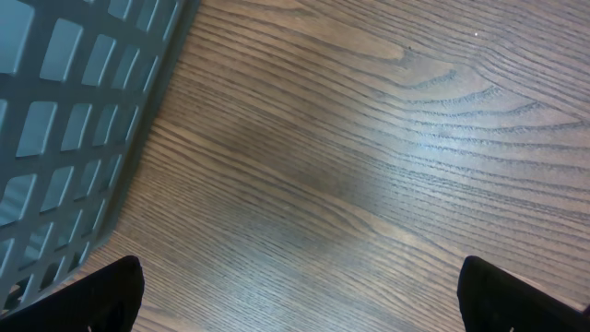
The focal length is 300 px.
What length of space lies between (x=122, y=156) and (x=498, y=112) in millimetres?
278

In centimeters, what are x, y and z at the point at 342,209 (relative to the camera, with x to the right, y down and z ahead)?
(3.7, 3.4, 24.1)

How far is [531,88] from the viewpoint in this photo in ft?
0.698

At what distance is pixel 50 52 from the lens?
122 mm

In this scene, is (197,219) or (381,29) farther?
(197,219)

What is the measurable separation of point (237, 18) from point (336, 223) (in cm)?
18.1

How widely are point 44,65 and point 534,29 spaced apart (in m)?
0.289

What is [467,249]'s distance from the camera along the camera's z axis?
23.2cm

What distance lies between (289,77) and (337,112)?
0.156 feet

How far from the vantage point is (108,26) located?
147 millimetres

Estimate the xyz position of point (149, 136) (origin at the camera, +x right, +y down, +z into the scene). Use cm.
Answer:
(-12.5, -2.6, 25.5)

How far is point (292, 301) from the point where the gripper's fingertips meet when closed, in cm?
18.1

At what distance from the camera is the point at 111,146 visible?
199mm

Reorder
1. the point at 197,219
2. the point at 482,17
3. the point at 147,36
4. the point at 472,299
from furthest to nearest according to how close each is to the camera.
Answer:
the point at 197,219 → the point at 482,17 → the point at 147,36 → the point at 472,299

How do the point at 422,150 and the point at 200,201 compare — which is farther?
the point at 200,201

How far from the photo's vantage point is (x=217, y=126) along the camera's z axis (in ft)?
0.810

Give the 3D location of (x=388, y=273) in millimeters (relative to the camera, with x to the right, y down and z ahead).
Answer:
(75, 86, 243)

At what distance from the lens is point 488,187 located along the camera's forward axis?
22.5 cm

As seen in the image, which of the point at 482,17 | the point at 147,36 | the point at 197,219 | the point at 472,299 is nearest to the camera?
the point at 472,299

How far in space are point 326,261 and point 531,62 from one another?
0.696 ft

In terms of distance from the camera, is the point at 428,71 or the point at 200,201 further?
the point at 200,201

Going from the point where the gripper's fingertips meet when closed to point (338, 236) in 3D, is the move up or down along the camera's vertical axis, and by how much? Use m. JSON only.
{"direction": "down", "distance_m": 0.023}

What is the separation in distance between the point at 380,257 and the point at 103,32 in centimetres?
23.5

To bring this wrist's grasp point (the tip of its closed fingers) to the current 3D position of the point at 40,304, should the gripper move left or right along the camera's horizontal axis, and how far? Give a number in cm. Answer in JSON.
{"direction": "left", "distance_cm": 5.6}

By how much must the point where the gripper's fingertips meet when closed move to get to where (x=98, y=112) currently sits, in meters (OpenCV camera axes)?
(-0.111, -0.064, 0.073)

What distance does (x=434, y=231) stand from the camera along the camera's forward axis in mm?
234

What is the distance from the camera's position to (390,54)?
0.223 metres
